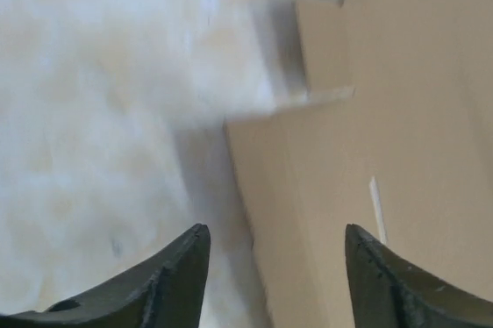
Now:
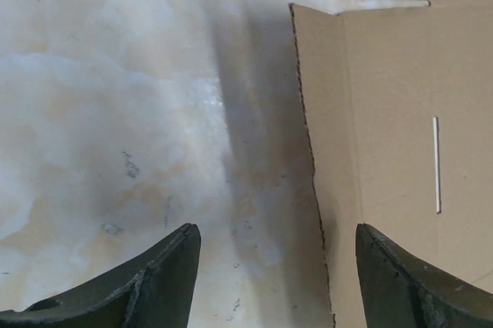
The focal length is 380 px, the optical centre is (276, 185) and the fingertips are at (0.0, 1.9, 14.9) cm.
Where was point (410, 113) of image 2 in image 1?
[350, 179]
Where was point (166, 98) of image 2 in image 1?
[141, 192]
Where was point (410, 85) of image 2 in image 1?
[346, 157]
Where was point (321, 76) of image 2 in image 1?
[259, 168]
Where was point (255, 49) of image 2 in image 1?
[209, 151]
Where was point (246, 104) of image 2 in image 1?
[205, 190]
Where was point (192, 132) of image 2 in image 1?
[163, 215]
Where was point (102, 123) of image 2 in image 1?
[93, 215]
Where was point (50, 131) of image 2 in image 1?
[54, 225]
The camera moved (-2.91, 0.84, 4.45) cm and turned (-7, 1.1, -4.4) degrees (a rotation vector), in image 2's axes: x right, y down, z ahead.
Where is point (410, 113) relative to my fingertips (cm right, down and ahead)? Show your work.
In image 1: (350, 179)
Lens distortion: small
Corrected for the turn = (350, 179) rotated by (7, -1.1, 4.4) degrees = (345, 138)
Shift in x = 345 - 410 = -65 px
Pixels from centre = 345 - 276 = 69 px
Depth = (focal length * move right - pixels from centre * move ahead) / shift = (380 * (-2.91) - 69 * 4.45) / (-65) = (-1105.8 - 307.05) / (-65) = -1412.85 / (-65) = 21.7 cm
Right of the camera = (x - centre x) * depth / focal length = (410 - 276) * 21.7 / 380 = 7.7 cm
Down from the camera = (y - centre y) * depth / focal length = (113 - 185) * 21.7 / 380 = -4.1 cm
Offset = (right, down, depth) - fingertips = (7.7, -4.1, 21.7) - (0.0, 1.9, 14.9) = (7.7, -6.0, 6.8) cm
Between the fingers? no
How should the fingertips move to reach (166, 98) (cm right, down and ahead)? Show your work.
In image 1: (141, 192)
Lens distortion: small
Corrected for the turn = (141, 192) rotated by (7, -1.1, 4.4) degrees = (133, 135)
Shift in y = 135 - 98 = 37 px
Pixels from centre = 135 - 185 = -50 px
Depth = (focal length * move down - pixels from centre * move ahead) / shift = (380 * 0.84 - (-50) * 4.45) / 37 = (319.2 - (-222.5)) / 37 = 541.7 / 37 = 14.6 cm
Right of the camera = (x - centre x) * depth / focal length = (166 - 276) * 14.6 / 380 = -4.2 cm
Down from the camera = (y - centre y) * depth / focal length = (98 - 185) * 14.6 / 380 = -3.3 cm
Offset = (right, down, depth) - fingertips = (-4.2, -3.3, 14.6) - (0.0, 1.9, 14.9) = (-4.2, -5.2, -0.3) cm
Between the fingers? no
